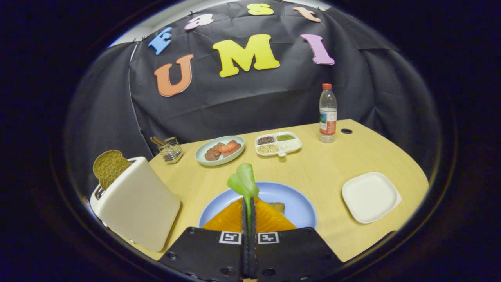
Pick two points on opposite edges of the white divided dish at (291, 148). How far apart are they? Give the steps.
Actual size ~ 16.6 cm
Edges: (254, 147), (301, 141)
Size in pixels = sqrt((301 - 254)**2 + (147 - 141)**2) = 47 px
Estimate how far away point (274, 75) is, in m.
0.606
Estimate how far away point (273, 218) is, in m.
0.088
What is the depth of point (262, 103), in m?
0.679
